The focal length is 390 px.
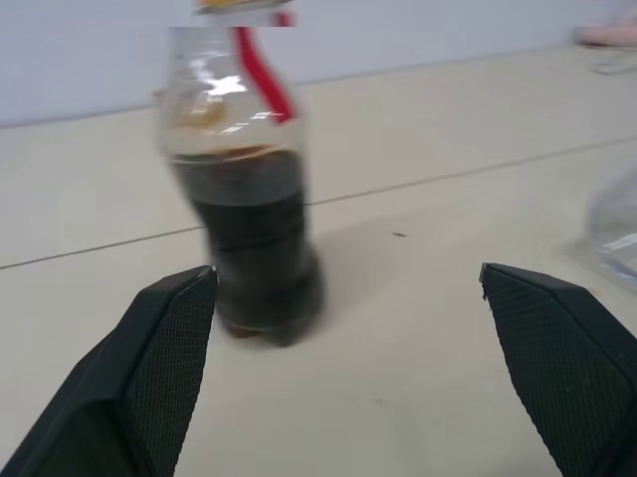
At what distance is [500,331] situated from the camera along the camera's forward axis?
96 millimetres

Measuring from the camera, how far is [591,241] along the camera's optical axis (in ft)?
0.77

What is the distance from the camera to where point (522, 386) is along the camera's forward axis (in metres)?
0.08

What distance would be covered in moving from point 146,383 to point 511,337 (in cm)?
7.6

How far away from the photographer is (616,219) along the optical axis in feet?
0.82

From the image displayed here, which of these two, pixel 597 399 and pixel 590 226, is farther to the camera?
pixel 590 226

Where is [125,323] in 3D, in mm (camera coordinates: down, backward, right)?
(15, -69, -34)

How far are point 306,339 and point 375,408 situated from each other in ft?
0.16

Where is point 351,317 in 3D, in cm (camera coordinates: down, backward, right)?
(4.0, -20.2, 1.6)

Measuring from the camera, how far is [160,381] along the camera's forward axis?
67 millimetres

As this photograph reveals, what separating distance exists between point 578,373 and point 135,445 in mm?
73

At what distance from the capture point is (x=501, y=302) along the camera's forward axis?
95 mm

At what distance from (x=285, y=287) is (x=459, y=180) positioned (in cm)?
20.2

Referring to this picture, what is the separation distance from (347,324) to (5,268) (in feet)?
0.79

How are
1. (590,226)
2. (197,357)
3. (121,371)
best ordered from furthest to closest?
(590,226), (197,357), (121,371)

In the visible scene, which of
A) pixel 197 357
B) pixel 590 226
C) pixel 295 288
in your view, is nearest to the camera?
pixel 197 357

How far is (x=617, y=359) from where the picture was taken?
0.06 meters

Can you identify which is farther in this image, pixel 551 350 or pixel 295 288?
pixel 295 288

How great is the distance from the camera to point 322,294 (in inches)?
8.52

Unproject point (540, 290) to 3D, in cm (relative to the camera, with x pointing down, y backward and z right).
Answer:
(1.0, -7.9, 4.4)

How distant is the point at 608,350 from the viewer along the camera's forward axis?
62mm

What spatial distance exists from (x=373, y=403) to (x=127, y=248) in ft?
0.66

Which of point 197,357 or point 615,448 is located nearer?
point 615,448
